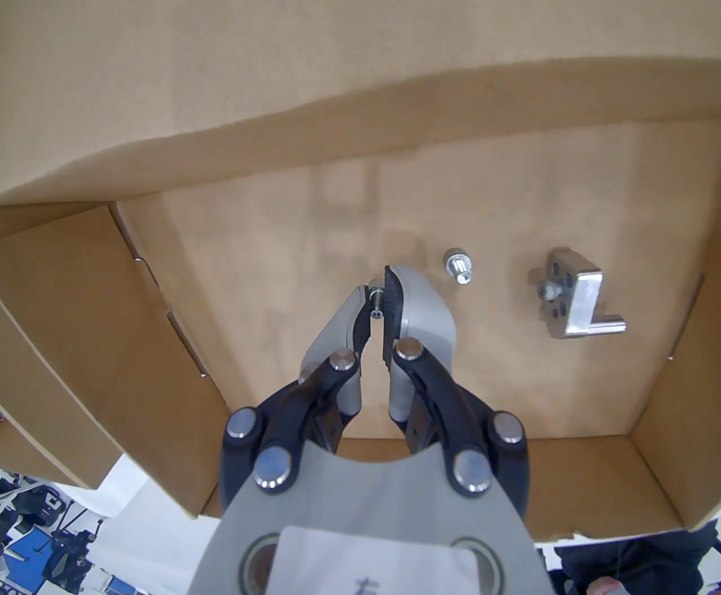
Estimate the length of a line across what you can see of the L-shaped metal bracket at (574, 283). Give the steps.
Physical span ≈ 4.1 cm
Endpoints: (566, 248), (588, 336)
Span in the image = √((588 − 566)² + (336 − 248)²) = 91 px
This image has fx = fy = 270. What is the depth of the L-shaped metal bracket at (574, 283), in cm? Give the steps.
Depth = focal length × physical span / span in the image = 270 × 4.1 / 91 = 12.2 cm
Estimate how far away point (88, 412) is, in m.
0.115
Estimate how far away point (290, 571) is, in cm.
4.3
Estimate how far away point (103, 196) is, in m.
0.117
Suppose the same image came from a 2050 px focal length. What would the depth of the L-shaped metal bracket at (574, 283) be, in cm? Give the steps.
Depth = focal length × physical span / span in the image = 2050 × 4.1 / 91 = 92.4 cm
